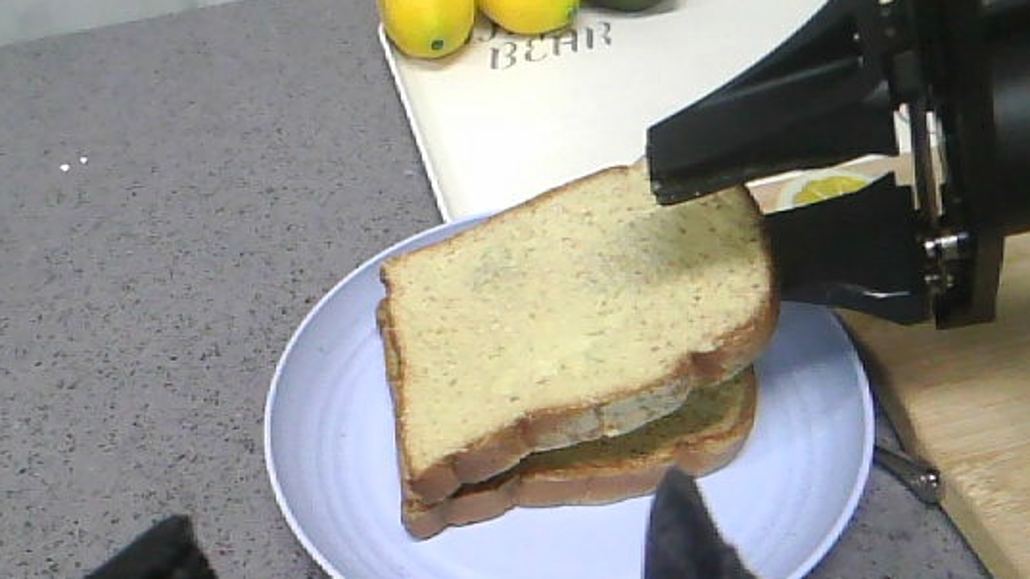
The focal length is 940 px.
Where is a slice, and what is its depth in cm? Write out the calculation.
Position in the image: (697, 440)
Endpoints: (419, 537), (755, 410)
Size in the image = √((755 − 419)² + (537 − 410)²) = 359 px
Real size ≈ 13.2 cm
Distance from the camera = focal length × real size ÷ size in the image = 940 × 13.2 ÷ 359 = 34.6 cm
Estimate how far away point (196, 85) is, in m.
0.616
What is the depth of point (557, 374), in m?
0.320
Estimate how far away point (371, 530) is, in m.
0.347
